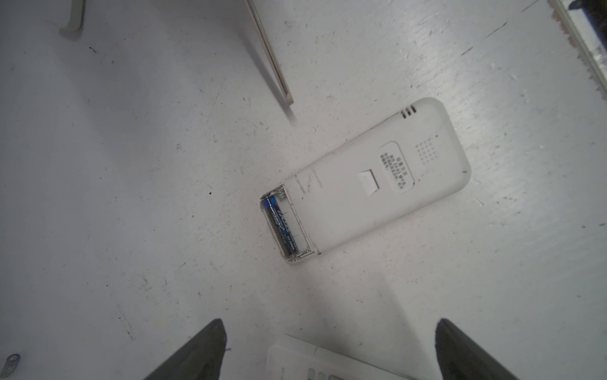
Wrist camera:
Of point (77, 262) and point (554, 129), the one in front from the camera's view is point (554, 129).
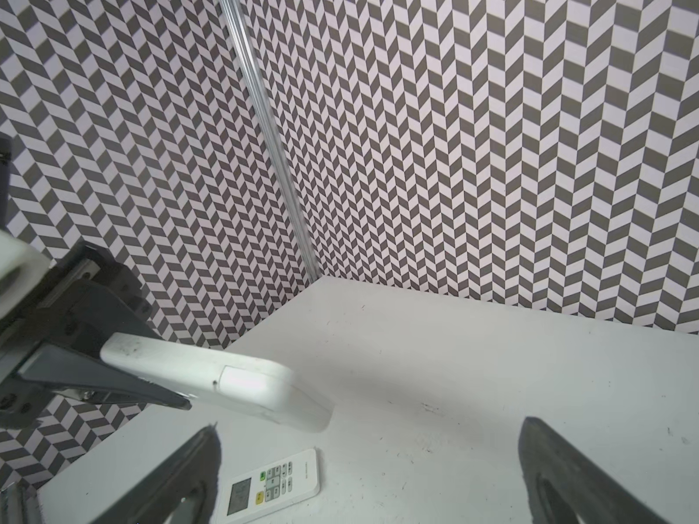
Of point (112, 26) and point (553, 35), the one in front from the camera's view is point (553, 35).
